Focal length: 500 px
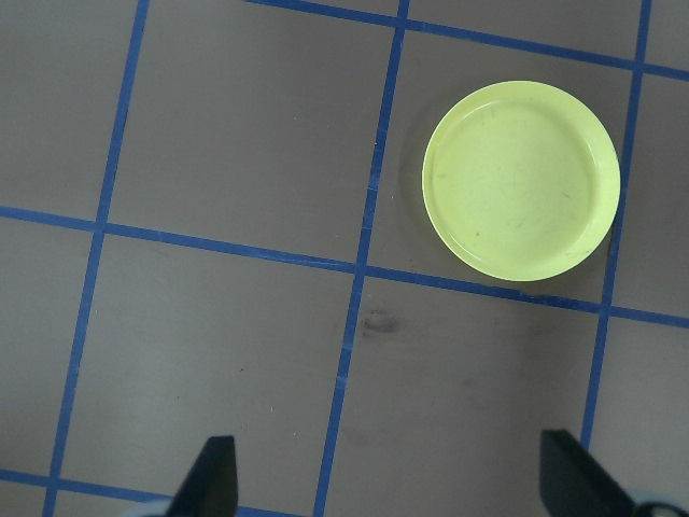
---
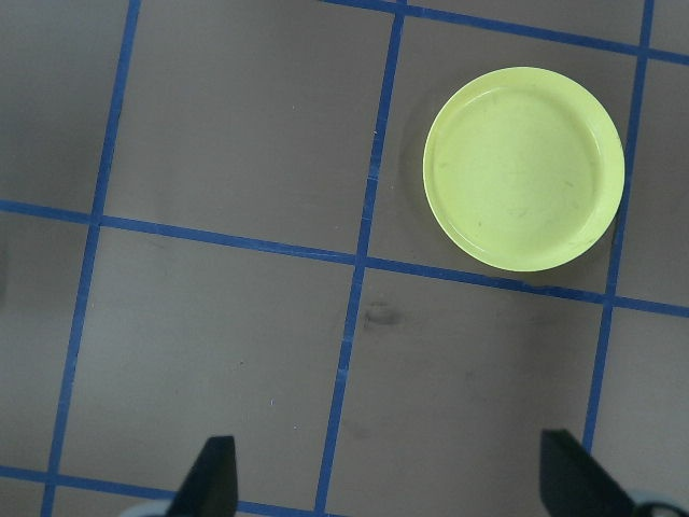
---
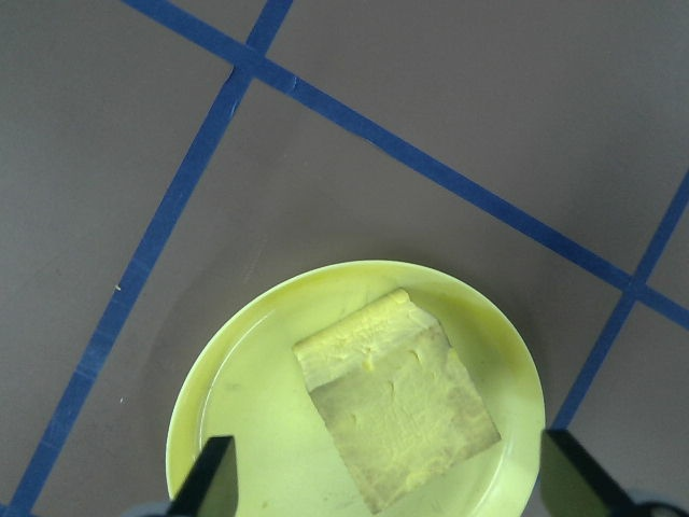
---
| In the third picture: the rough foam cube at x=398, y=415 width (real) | 5.8 centimetres. |
